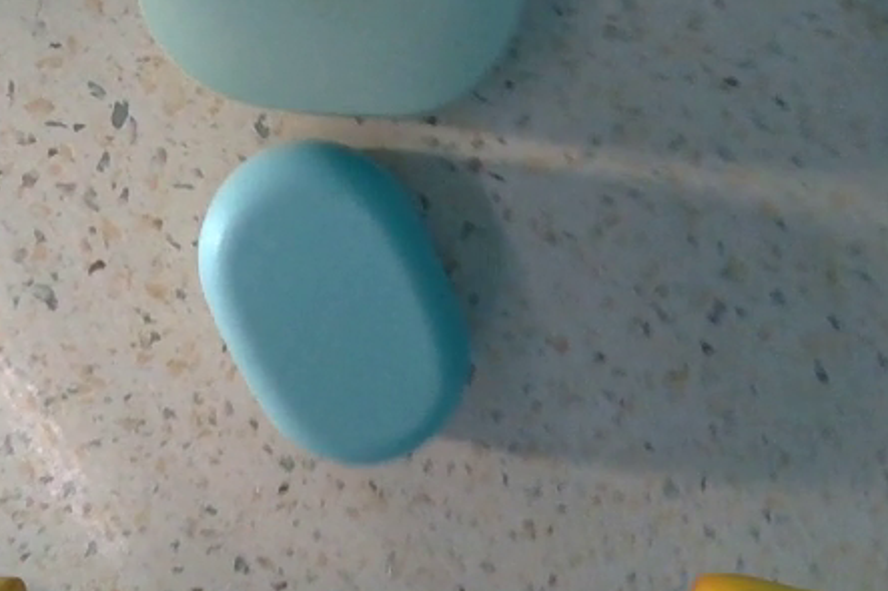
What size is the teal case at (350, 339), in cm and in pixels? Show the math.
Actual span ≈ 5.7 cm
Edge pixels: (263, 152), (403, 453)
Span in pixels = √((403 - 263)² + (453 - 152)²) = 332 px
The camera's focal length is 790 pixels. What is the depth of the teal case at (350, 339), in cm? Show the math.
Distance = focal length · actual span / span in pixels = 790 · 5.7 / 332 = 13.6 cm
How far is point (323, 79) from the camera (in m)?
0.121
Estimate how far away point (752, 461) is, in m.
0.169
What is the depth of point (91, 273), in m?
0.153
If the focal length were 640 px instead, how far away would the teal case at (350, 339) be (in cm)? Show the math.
Distance = focal length · actual span / span in pixels = 640 · 5.7 / 332 = 11.0 cm
